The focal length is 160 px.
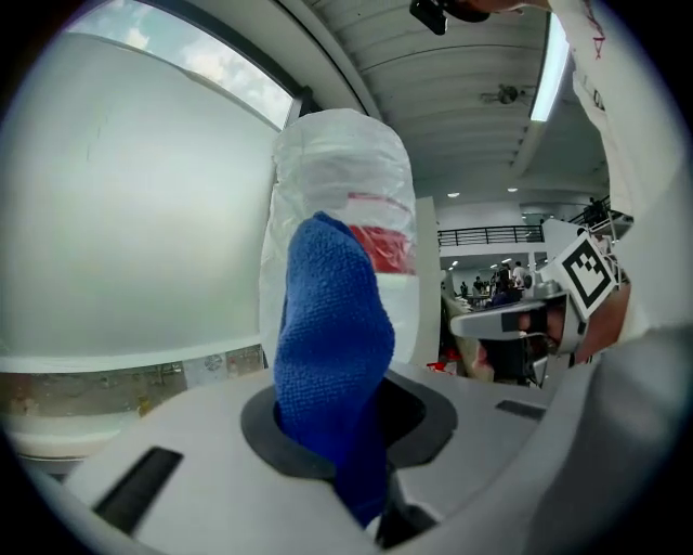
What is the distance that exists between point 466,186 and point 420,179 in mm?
754

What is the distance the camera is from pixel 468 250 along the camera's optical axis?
5.394 m

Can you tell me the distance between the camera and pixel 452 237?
601.4 cm

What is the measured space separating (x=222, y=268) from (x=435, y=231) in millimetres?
1440

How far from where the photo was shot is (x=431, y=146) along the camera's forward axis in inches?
66.16

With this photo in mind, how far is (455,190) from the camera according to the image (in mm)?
2142

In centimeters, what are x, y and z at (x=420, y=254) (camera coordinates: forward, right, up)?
(125.6, 60.6, 18.7)

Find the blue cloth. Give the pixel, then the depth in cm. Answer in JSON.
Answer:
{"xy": [330, 347], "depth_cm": 6.0}

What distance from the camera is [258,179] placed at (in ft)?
2.284

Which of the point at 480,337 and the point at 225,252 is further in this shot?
the point at 225,252

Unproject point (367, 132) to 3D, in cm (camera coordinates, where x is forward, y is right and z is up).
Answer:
(18.4, 3.0, 20.3)

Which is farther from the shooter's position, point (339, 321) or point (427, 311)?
point (427, 311)

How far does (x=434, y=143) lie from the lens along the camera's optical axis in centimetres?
161.4

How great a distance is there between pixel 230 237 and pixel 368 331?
76.6cm

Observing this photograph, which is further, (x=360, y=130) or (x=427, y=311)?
(x=427, y=311)

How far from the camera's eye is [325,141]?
0.582 ft

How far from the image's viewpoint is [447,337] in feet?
4.066

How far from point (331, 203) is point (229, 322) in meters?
0.697
